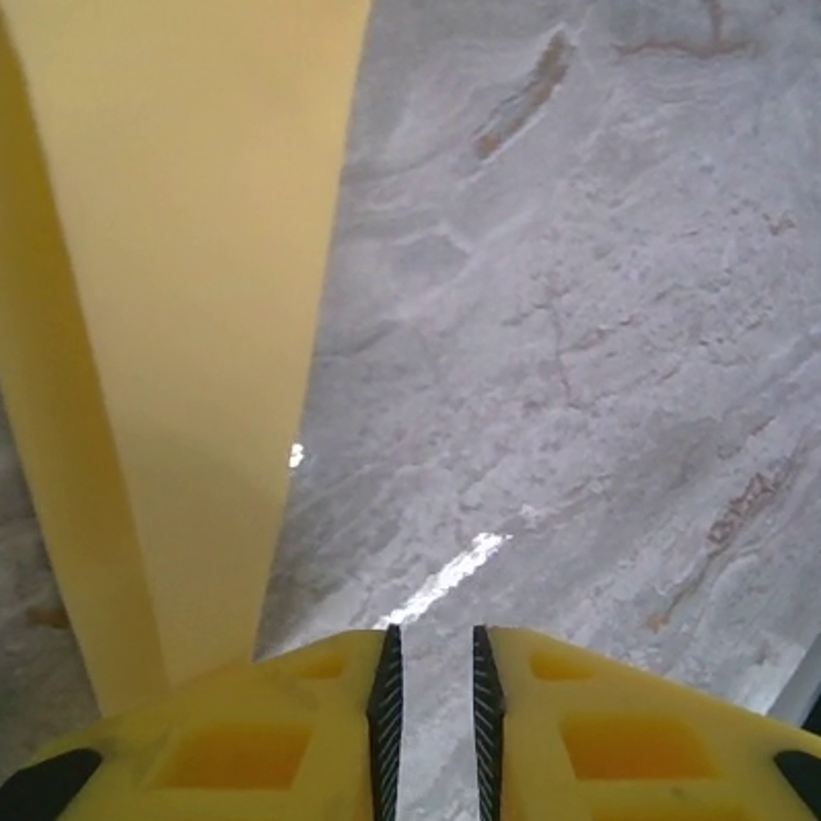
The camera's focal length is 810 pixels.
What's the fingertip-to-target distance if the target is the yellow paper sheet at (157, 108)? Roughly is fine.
7 cm.
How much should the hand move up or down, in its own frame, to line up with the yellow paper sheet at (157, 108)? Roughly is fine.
6 cm up.
